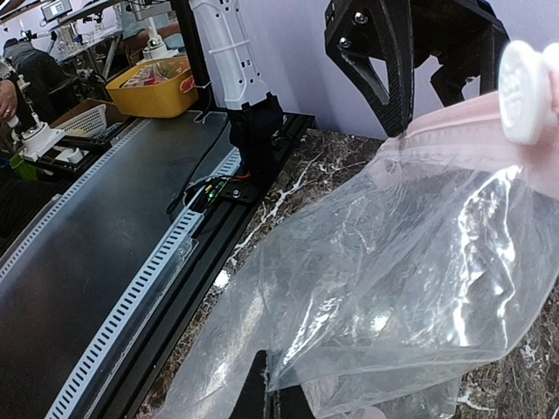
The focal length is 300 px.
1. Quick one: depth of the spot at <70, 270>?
Approximately 18.0 inches.
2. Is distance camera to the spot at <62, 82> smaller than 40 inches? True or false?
False.
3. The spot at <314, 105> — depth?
Close to 26.5 inches.
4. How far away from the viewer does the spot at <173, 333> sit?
Estimated at 14.4 inches.
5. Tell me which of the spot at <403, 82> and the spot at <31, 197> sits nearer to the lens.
The spot at <403, 82>.
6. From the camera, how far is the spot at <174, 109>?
Close to 29.8 inches.
